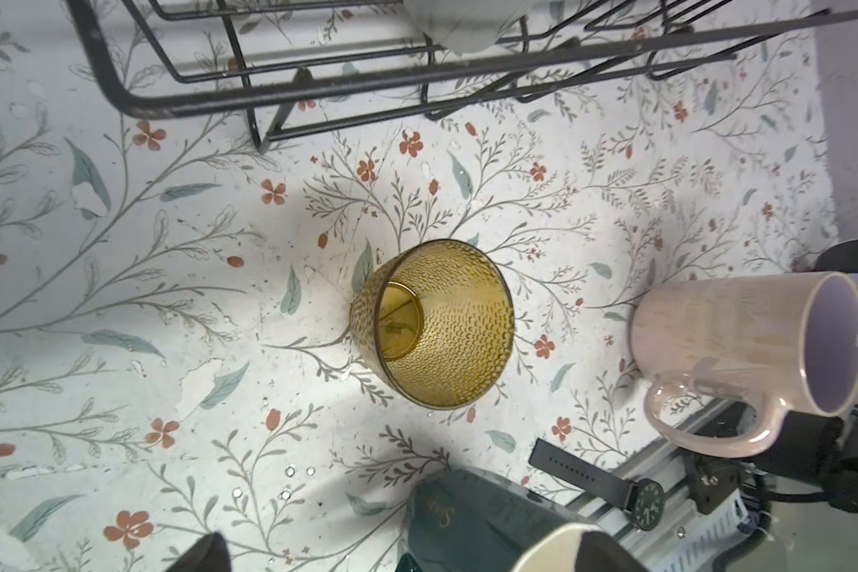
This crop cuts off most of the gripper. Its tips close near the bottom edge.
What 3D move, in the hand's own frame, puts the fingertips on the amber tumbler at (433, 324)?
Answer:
right: 1.0 centimetres; down: 2.3 centimetres; forward: 15.8 centimetres
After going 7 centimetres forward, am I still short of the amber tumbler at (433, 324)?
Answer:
yes
